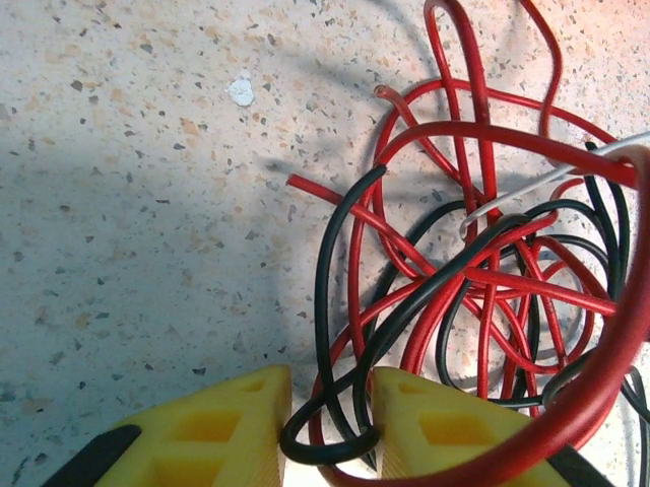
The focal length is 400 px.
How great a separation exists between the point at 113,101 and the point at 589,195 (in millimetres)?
166

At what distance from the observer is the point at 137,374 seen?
9.4 cm

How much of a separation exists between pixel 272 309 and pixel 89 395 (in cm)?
4.7

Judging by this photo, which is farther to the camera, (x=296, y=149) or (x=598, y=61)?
(x=598, y=61)

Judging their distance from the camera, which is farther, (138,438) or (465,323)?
(465,323)

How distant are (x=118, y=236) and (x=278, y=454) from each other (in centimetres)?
6.2

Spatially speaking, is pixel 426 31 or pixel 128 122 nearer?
pixel 128 122

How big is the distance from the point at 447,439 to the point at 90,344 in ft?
0.26

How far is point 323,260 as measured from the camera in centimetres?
10.7

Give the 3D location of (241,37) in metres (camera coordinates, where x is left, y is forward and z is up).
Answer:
(0.024, 0.112, 0.059)

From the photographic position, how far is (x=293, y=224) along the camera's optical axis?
11.4 centimetres

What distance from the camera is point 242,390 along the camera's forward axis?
0.254 ft

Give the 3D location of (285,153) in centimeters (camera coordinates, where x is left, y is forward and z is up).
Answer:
(1.1, 11.5, 2.6)

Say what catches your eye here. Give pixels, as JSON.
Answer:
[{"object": "cables", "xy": [477, 274]}, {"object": "pale strand", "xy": [537, 186]}]

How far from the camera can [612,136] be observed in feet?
0.57

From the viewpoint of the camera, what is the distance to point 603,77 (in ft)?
0.62

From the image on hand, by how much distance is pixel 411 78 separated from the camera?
137mm

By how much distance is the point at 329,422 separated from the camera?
0.372 feet
